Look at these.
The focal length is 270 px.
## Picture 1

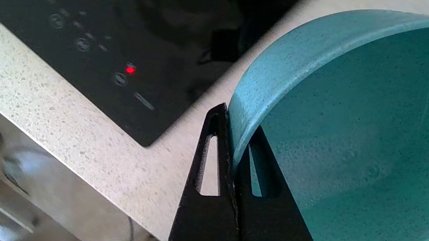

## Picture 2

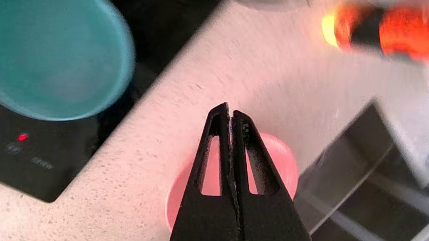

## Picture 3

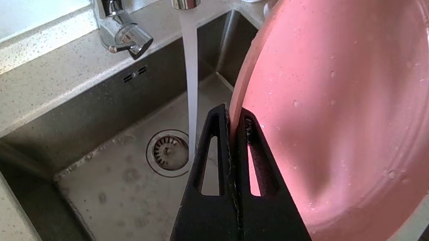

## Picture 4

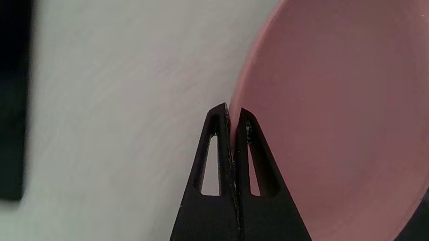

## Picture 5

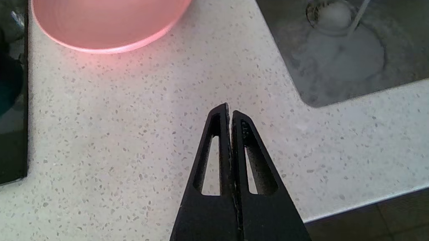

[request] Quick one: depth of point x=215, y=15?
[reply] About 34.3 cm from the camera.
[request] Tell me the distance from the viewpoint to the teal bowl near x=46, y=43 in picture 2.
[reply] 25.2 cm.
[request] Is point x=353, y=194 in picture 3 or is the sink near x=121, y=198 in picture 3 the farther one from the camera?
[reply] It would be the sink near x=121, y=198 in picture 3.
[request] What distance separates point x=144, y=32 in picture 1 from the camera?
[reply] 25.0 cm from the camera.
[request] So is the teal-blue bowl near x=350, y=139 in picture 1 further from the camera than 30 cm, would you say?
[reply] no
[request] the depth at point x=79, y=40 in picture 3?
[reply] About 47.0 cm from the camera.
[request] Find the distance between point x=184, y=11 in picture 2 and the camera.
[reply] Around 29.6 cm.
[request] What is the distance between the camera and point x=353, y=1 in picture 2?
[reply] The camera is 36.4 cm from point x=353, y=1 in picture 2.
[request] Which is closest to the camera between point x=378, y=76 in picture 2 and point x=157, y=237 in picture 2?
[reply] Point x=157, y=237 in picture 2 is closer.
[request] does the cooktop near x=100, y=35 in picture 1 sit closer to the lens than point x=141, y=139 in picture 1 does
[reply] yes
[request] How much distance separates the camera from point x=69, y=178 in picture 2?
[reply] Looks like 30.3 cm.
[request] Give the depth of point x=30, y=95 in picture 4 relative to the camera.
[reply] The camera is 25.9 cm from point x=30, y=95 in picture 4.
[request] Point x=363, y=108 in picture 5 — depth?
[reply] The camera is 28.6 cm from point x=363, y=108 in picture 5.
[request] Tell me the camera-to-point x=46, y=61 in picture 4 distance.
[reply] 25.7 cm or so.
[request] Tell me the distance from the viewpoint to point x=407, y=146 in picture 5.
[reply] Point x=407, y=146 in picture 5 sits about 26.9 cm away.
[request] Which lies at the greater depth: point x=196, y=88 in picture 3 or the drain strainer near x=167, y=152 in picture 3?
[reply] The drain strainer near x=167, y=152 in picture 3 is deeper.
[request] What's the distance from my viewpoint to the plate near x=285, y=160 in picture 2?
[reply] I'd estimate 40.7 cm.
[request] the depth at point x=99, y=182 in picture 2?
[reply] Approximately 32.1 cm.
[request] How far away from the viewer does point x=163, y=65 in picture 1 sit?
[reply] 26.1 cm from the camera.
